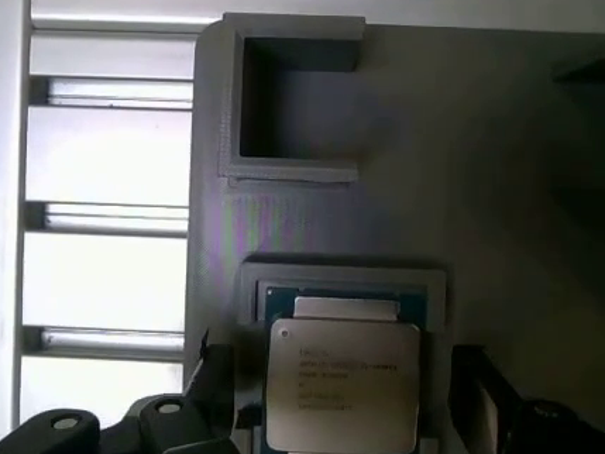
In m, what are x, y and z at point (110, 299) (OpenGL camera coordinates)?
(-0.061, -0.023, -0.178)

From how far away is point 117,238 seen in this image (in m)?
0.18

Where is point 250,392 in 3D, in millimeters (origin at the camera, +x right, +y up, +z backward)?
(-15, -48, -165)

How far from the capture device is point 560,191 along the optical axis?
0.544 ft

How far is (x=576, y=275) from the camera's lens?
16.8 cm

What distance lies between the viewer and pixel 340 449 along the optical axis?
0.522 ft

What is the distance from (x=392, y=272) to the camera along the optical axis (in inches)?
6.21

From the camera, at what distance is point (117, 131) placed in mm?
172

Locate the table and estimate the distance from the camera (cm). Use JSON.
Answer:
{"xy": [114, 241], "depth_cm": 17.6}

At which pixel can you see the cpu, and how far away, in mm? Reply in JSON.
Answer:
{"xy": [344, 396], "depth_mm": 157}

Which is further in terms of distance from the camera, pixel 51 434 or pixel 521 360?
pixel 521 360

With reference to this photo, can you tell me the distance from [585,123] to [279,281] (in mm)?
102

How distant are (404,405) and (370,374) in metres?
0.01

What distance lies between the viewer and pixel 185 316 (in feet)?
0.56

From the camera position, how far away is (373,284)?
15.8 cm

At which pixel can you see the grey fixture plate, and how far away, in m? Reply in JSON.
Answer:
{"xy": [511, 169], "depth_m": 0.165}

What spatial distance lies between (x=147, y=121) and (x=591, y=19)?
0.14 m

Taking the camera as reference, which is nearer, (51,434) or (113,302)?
(51,434)

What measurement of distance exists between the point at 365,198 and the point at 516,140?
48 mm
